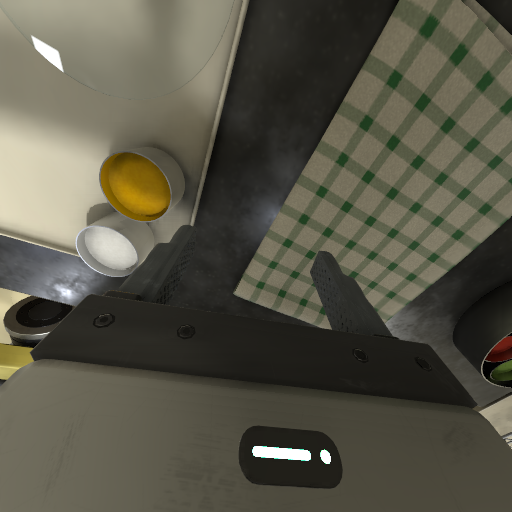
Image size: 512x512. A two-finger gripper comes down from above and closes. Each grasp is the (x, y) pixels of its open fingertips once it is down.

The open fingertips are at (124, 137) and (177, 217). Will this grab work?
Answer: Yes

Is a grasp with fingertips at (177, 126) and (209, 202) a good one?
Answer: No

